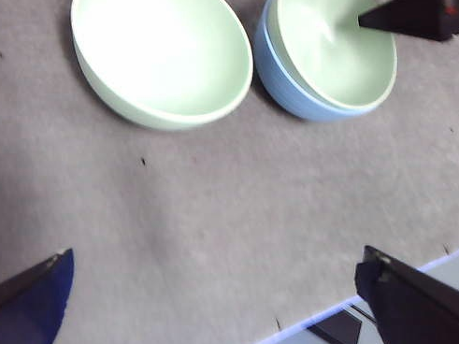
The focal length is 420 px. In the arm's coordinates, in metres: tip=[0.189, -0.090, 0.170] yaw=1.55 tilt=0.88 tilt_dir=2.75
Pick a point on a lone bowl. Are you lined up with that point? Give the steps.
Lone bowl: pixel (161, 40)
Spot straight below the gripper: (111, 323)
Offset right in the picture ≈ 0.014 m
Offset up in the picture ≈ 0.227 m
Picture right, in the arm's axes = (cos(yaw), sin(yaw)) = (cos(1.55), sin(1.55)) = (0.021, 1.000)
Picture up, in the arm's axes = (-sin(yaw), cos(yaw)) = (-1.000, 0.021)
Move = offset right × picture right + offset up × picture up = 0.014 × (0.021, 1.000) + 0.227 × (-1.000, 0.021) = (-0.227, 0.019) m
Goal = tip + move = (0.189, -0.090) + (-0.227, 0.019) = (-0.038, -0.071) m
Distance to move = √((-0.227)² + 0.019²) = 0.228 m
Lined up (within 0.02 m)? 0.228 ≥ 0.02, so no
